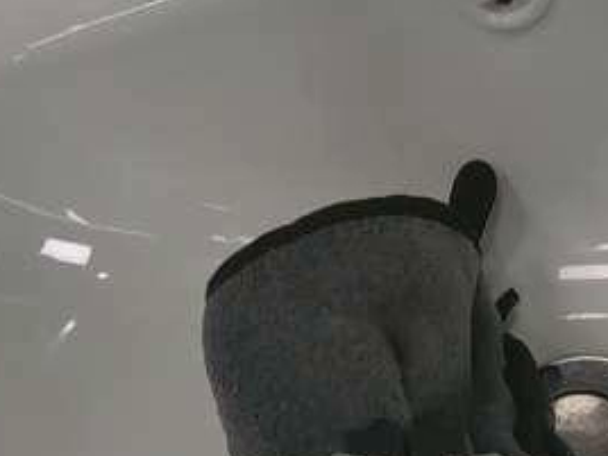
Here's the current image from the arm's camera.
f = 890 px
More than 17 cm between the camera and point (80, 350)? Yes
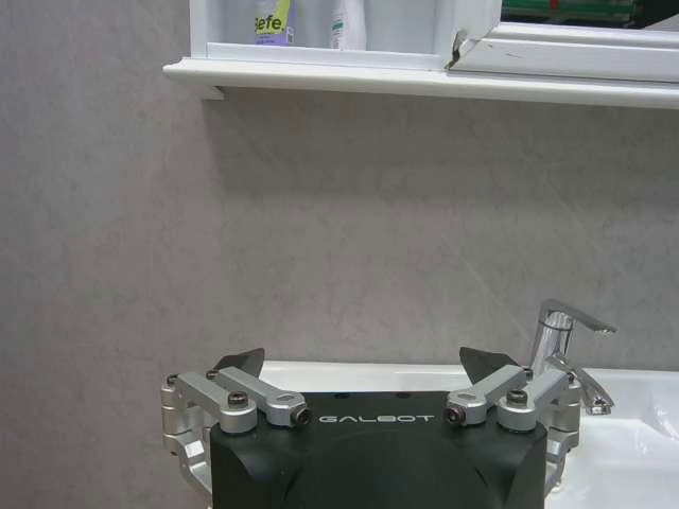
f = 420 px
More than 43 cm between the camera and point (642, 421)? Yes
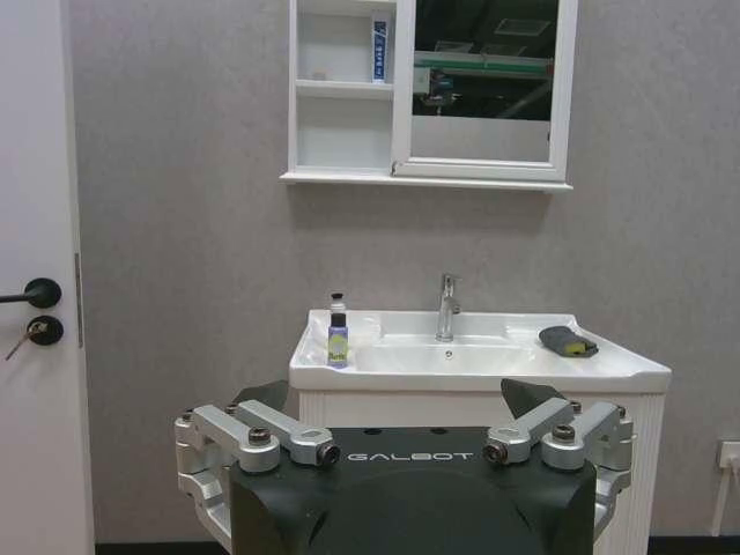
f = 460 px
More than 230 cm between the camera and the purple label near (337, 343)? No
